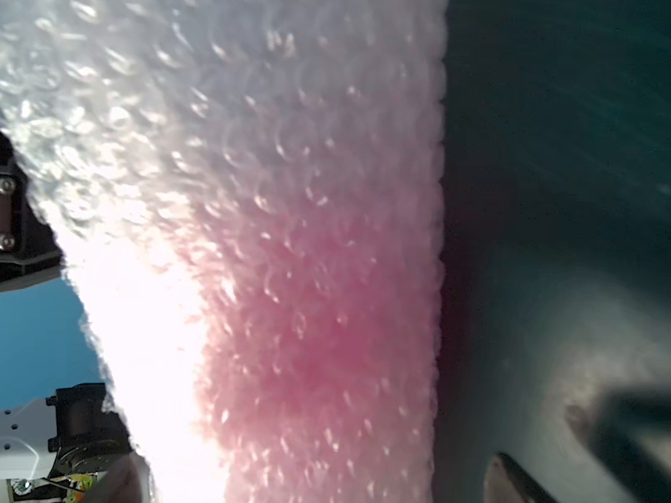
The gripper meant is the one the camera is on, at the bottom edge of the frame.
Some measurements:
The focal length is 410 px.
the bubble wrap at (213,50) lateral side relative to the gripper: left
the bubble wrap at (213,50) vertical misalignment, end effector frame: up by 8.6 centimeters
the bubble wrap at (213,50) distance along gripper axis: 1.6 centimeters
